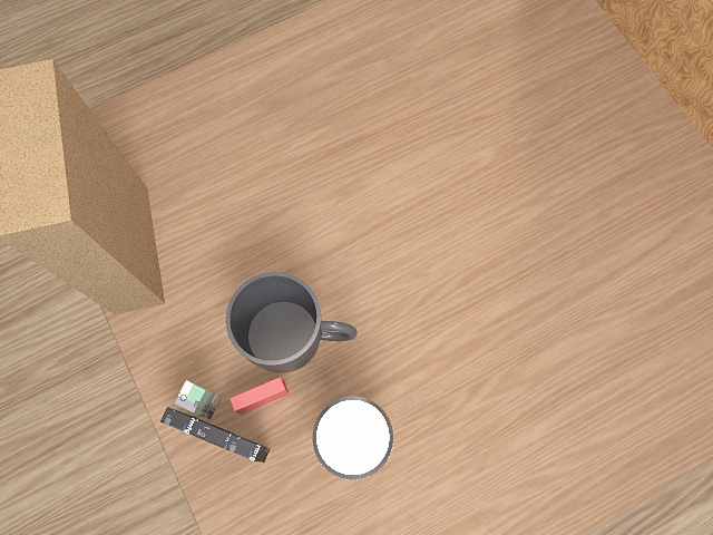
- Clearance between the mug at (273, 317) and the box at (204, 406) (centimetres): 4.8
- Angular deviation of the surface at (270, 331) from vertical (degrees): 90
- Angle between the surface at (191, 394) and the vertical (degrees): 90
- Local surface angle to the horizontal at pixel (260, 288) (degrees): 88
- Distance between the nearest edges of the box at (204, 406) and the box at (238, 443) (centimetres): 0.4
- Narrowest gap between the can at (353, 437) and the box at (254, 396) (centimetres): 4.9
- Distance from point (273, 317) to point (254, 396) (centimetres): 9.9
